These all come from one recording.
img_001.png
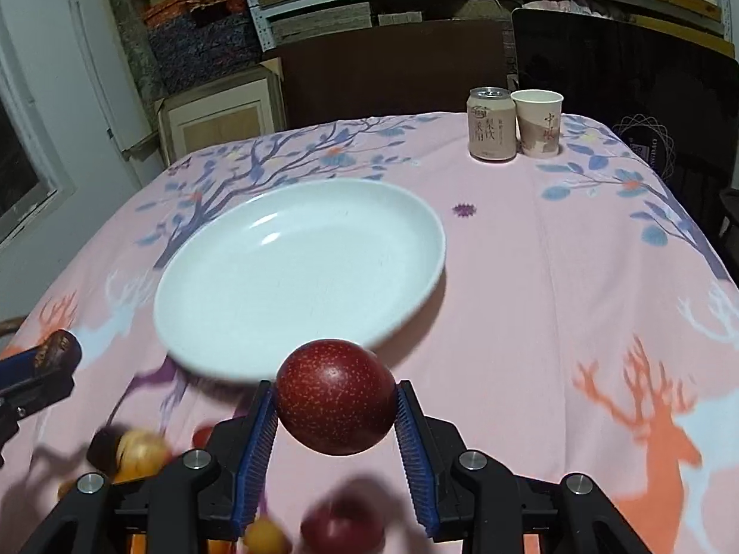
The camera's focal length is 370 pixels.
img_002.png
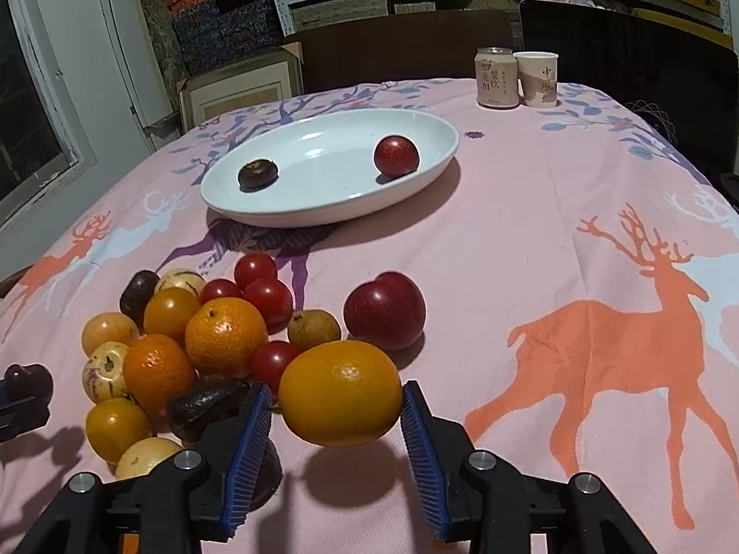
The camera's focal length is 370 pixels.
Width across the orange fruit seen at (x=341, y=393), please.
Roughly 40 millimetres.
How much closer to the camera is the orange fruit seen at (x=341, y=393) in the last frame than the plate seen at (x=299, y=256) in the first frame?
248 millimetres.
